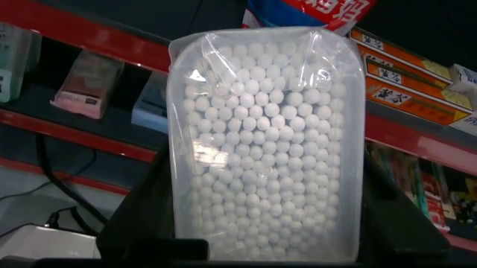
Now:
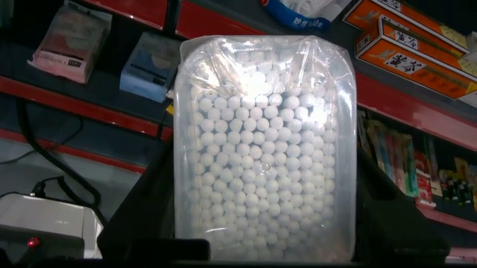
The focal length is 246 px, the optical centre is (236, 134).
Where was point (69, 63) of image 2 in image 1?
[86, 101]
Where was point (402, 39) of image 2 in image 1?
[385, 75]
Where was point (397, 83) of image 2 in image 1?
[387, 114]
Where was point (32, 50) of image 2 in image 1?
[54, 91]
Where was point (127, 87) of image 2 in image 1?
[138, 121]
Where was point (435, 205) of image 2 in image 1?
[449, 228]
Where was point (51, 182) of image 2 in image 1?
[64, 213]
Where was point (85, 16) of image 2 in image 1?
[101, 58]
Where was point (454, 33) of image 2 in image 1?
[436, 67]
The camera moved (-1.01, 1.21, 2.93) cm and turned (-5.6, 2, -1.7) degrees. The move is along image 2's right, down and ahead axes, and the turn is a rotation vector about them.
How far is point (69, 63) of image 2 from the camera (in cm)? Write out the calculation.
Same point in image 1: (86, 101)
Lens distortion: small
With the camera's turn undone = (86, 101) rotated by (5.6, -2, 1.7) degrees = (72, 70)
Shift in y = 70 - 63 = 7 px, too small to triangulate
Depth by eye ≈ 60.6 cm
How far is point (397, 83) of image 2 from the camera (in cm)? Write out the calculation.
Same point in image 1: (387, 114)
Lens distortion: small
With the camera's turn undone = (387, 114) rotated by (5.6, -2, 1.7) degrees = (378, 95)
Shift in x = 378 - 397 = -19 px
Pixels from centre = 378 - 236 = 142 px
Depth = (focal length · move right - pixels from centre · move ahead) / shift = (246 · (-1.01) - 142 · 2.93) / (-19) = (-248.46 - 416.06) / (-19) = -664.52 / (-19) = 35.0 cm
